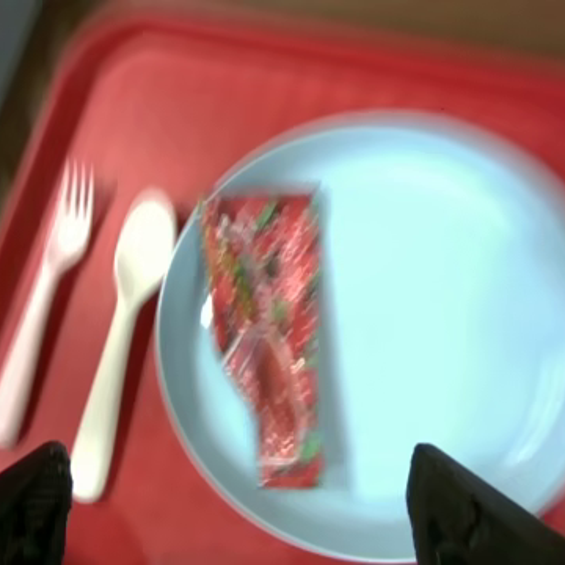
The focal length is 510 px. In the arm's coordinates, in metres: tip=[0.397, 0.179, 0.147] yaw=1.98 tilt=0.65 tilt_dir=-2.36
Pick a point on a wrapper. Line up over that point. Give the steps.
Wrapper: pixel (267, 336)
Where the gripper would land: (325, 408)
Offset right in the picture ≈ -0.026 m
Offset up in the picture ≈ 0.033 m
Picture right, in the arm's axes = (cos(yaw), sin(yaw)) = (cos(1.98), sin(1.98)) = (-0.398, 0.917)
Picture up, in the arm's axes = (-sin(yaw), cos(yaw)) = (-0.917, -0.398)
Move = offset right · picture right + offset up · picture up = -0.026 · (-0.398, 0.917) + 0.033 · (-0.917, -0.398) = (-0.020, -0.037) m
Target = tip + move = (0.397, 0.179) + (-0.020, -0.037) = (0.377, 0.142) m
Length of the move = √((-0.020)² + (-0.037)²) = 0.042 m
Already lined up (within 0.02 m)? 0.042 ≥ 0.02, so no
